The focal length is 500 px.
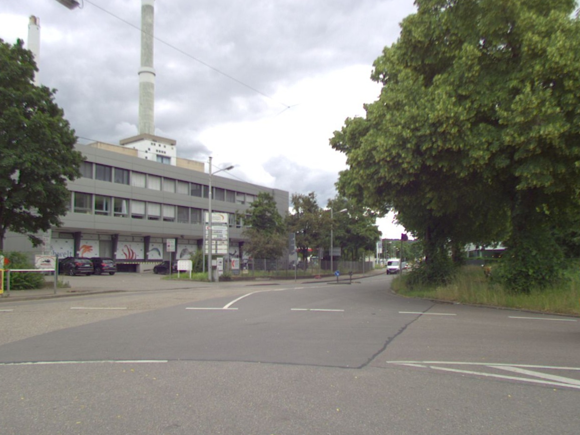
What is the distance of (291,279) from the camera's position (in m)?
50.9

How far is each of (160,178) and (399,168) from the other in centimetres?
4492

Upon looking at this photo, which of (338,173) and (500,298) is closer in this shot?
(500,298)

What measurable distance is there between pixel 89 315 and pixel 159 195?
46678mm

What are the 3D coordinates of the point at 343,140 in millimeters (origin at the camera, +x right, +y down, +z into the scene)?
(3030, -4318, 29374)

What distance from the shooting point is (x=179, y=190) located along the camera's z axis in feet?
200

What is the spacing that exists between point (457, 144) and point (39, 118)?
17300 millimetres

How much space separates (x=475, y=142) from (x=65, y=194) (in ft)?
59.6

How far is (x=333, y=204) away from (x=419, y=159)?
205 ft

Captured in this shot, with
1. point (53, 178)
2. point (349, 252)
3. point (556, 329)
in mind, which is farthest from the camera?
point (349, 252)

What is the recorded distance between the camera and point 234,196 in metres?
70.9

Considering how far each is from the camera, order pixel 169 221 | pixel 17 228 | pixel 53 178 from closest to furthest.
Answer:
pixel 53 178 → pixel 17 228 → pixel 169 221

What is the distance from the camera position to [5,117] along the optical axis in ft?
77.6

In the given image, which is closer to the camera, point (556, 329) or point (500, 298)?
point (556, 329)

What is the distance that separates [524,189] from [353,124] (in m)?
10.7

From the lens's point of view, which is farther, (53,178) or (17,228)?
(17,228)

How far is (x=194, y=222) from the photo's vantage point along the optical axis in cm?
6336

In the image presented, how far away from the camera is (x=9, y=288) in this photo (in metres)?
17.2

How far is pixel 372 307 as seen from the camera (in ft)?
52.5

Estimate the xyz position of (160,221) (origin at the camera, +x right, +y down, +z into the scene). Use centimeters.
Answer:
(-1526, 40, 5768)

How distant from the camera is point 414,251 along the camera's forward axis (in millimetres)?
28982

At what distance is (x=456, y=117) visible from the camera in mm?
16370

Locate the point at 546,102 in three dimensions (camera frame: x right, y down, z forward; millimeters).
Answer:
(7414, -3235, 15152)
